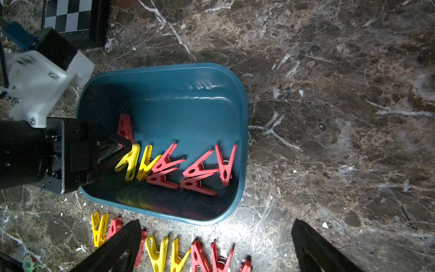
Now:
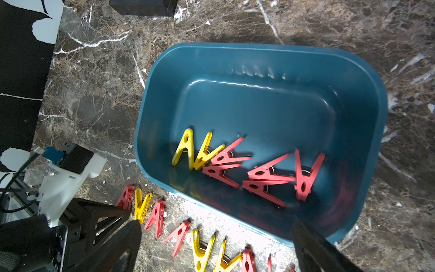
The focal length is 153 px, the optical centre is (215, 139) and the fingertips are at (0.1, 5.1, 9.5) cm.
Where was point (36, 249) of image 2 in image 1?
out of view
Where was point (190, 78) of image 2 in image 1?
[124, 100]
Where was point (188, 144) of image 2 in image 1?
[131, 159]
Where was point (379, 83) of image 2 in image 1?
[240, 85]
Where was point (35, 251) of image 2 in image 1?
out of view
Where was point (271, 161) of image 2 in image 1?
[199, 159]
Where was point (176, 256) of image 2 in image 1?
[138, 266]
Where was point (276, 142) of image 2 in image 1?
[202, 141]
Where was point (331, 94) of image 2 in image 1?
[232, 95]
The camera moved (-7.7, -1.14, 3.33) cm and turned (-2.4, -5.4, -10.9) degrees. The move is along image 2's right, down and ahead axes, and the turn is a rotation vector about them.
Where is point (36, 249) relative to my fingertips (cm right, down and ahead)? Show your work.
Match in image 1: out of view, so can't triangulate
Estimated depth ≈ 16.6 cm
Right of the camera ≈ -19.5 cm
Down from the camera ≈ 11.2 cm
From the fingertips = (right, down, depth) - fingertips = (-19.5, 11.2, 16.6) - (0.1, 5.1, 9.5) = (-19.6, 6.1, 7.1) cm
Between the fingers? no
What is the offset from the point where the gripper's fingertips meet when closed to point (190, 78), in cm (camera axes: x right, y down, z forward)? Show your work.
Match in image 1: (124, 100)
Lens distortion: small
Without the rotation = (124, 100) rotated by (2.4, 5.4, 10.9) degrees = (151, 80)
Disparity in x = 151 - 190 = -39 px
Pixels from centre = 151 - 215 = -64 px
Depth = (focal length × move right - pixels from centre × move ahead) / disparity = (153 × (-7.7) - (-64) × 3.33) / (-39) = (-1178.1 - (-213.12)) / (-39) = -964.98 / (-39) = 24.7 cm
Right of the camera ≈ -4.0 cm
Down from the camera ≈ -9.3 cm
From the fingertips = (right, down, depth) - fingertips = (-4.0, -9.3, 24.7) - (0.1, 5.1, 9.5) = (-4.1, -14.4, 15.2) cm
Between the fingers? no
